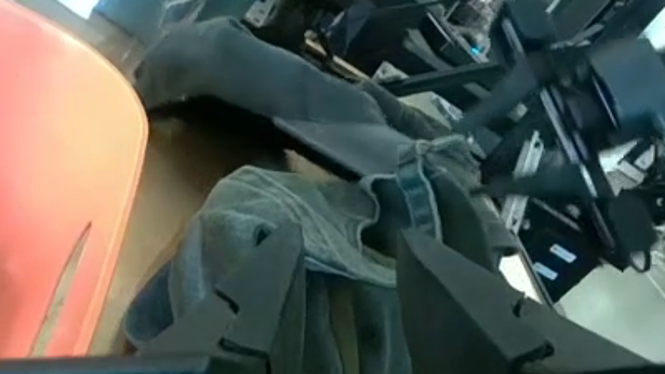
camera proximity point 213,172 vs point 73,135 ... point 73,135
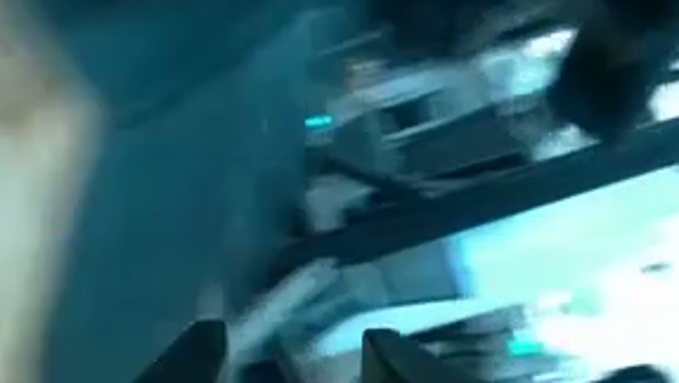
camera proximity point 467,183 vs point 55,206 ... point 55,206
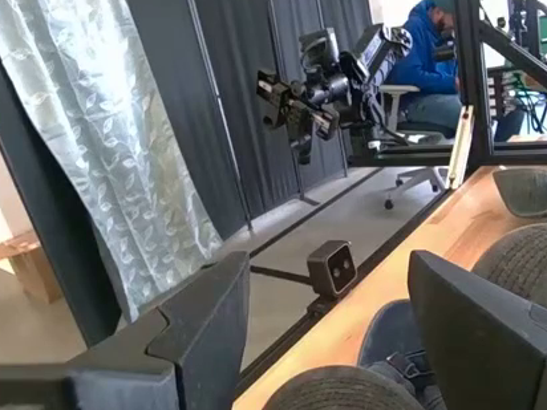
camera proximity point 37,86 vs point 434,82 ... point 37,86
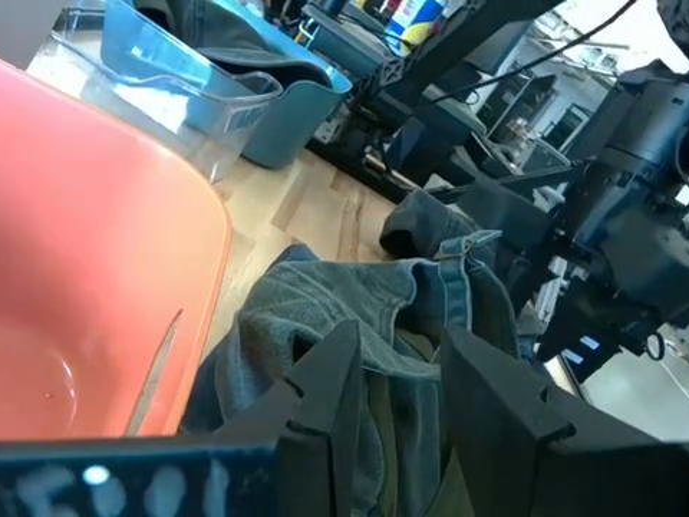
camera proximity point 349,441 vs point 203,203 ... point 349,441
